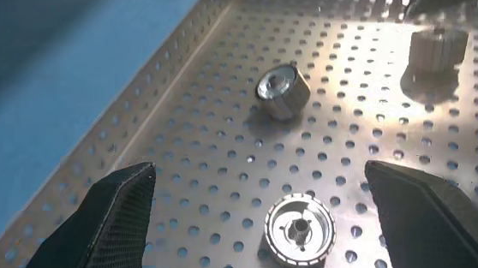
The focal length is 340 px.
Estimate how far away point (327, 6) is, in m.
0.324
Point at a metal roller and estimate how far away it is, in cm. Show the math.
Pixel: (282, 91)
Endpoints: (269, 70), (297, 114)
Span in pixels = sqrt((297 - 269)^2 + (114 - 70)^2) = 52 px
True span ≈ 3.7 cm
Distance from the camera = focal length * true span / span in pixels = 340 * 3.7 / 52 = 24.2 cm
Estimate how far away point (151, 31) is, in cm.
34.7
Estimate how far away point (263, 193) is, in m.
0.211
